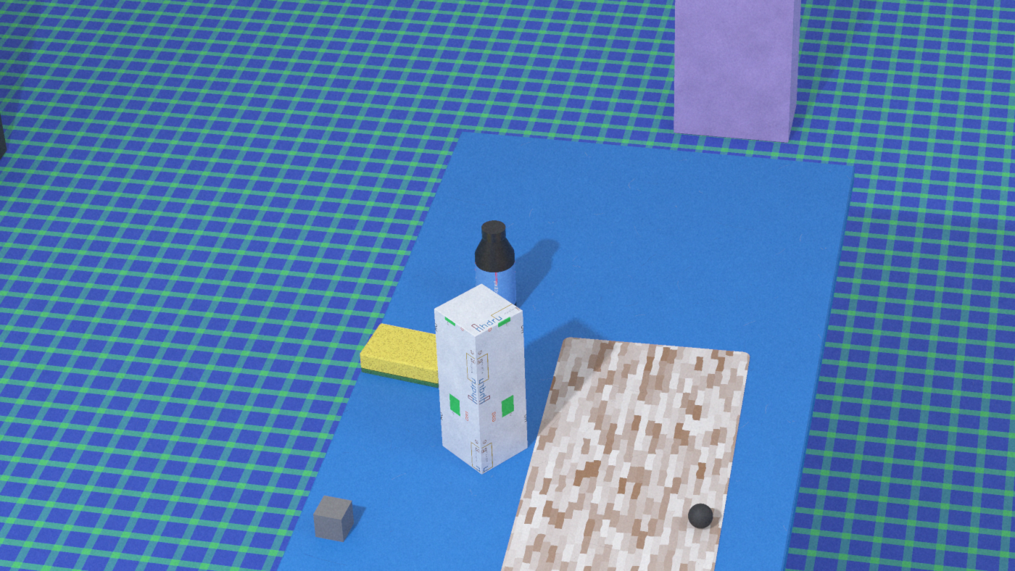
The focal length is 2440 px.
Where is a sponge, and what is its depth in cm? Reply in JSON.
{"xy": [402, 355], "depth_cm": 295.5}
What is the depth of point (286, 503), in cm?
372.1
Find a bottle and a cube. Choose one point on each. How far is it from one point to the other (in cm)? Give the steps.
Bottle: at (496, 261), depth ≈ 300.1 cm
Cube: at (333, 518), depth ≈ 271.1 cm
Difference across the image ≈ 34.0 cm
Depth difference = 300.1 - 271.1 = 29.0 cm
Straight-line distance = sqrt(difference across the image^2 + depth difference^2) = sqrt(34.0^2 + 29.0^2) = 44.7 cm
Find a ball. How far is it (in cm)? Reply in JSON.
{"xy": [700, 516], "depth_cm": 270.8}
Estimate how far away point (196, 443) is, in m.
3.844
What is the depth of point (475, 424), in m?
2.776
